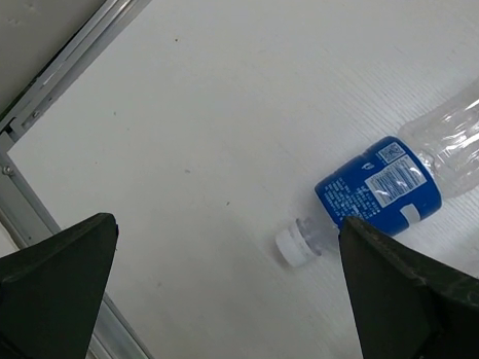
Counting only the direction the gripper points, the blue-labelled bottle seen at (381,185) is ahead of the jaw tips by 85 mm.
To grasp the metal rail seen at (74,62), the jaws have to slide left.
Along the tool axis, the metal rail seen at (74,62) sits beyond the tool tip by 296 mm.
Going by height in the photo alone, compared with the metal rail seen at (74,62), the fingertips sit lower.
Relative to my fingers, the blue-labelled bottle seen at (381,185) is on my right.
